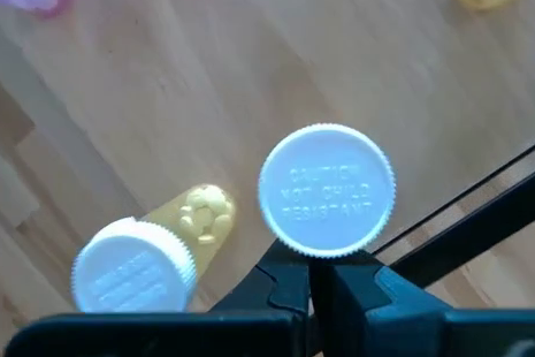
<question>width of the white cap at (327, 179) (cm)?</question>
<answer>Around 2.6 centimeters across.</answer>
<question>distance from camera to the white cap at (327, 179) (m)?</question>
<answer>Around 0.073 meters.</answer>
